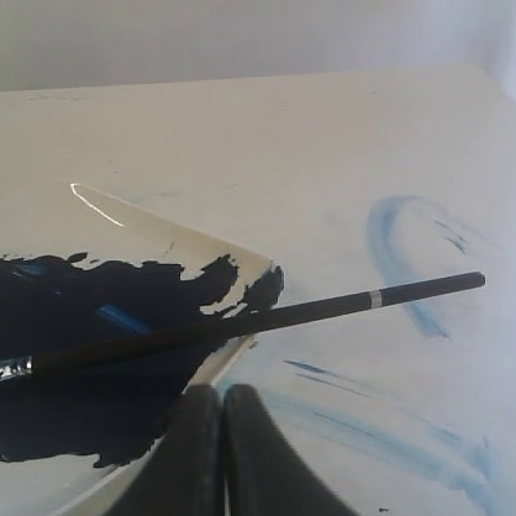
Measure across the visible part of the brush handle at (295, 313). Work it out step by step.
Physical size ≈ 28.0 cm
Endpoints: (32, 367), (482, 276)
Apparent size = √((482 − 32)² + (367 − 276)²) = 459 px
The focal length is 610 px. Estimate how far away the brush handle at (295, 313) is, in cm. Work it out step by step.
Distance = focal length × physical size / apparent size = 610 × 28.0 / 459 = 37.2 cm
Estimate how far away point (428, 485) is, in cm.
27.5
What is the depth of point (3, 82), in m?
0.789
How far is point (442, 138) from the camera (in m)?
0.546
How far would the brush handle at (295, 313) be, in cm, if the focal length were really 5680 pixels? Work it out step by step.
Distance = focal length × physical size / apparent size = 5680 × 28.0 / 459 = 346.5 cm
